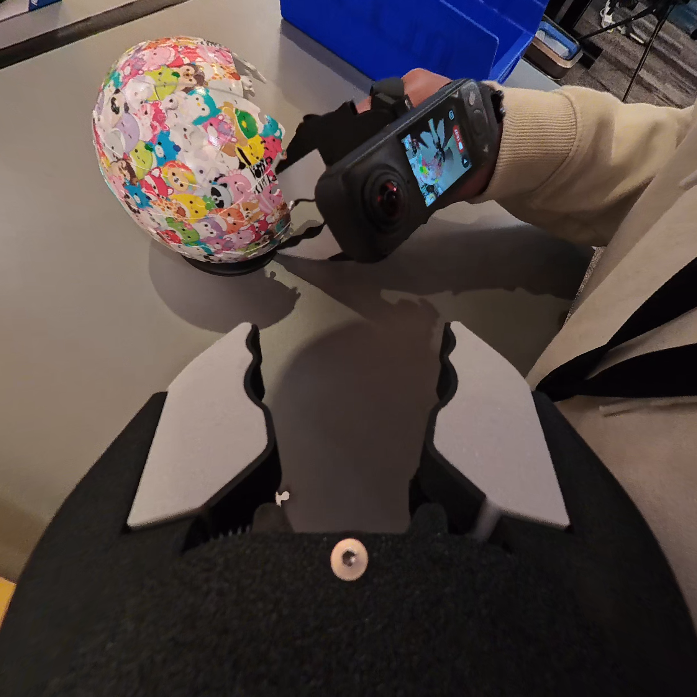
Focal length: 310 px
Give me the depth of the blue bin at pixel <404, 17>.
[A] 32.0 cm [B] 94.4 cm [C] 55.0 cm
A
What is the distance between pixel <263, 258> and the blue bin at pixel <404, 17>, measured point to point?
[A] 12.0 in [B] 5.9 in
A
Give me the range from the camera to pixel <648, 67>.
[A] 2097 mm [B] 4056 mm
A
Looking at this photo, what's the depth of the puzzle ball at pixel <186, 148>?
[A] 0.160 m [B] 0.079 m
A
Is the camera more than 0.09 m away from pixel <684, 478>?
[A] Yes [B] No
A
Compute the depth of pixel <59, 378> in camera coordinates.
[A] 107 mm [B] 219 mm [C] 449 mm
B
